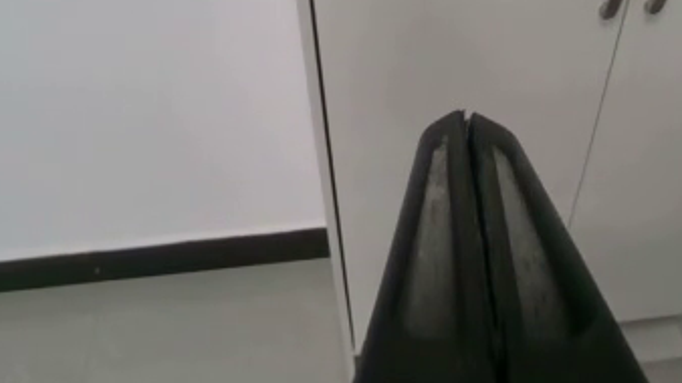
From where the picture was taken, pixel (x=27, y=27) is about 69.3cm away.
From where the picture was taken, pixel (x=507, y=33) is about 43.4cm away.
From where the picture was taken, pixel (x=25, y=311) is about 95.7cm away.
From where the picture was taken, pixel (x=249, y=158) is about 83.7cm away.
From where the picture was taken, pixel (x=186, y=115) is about 78.4cm away.
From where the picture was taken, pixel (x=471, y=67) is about 45.2cm away.
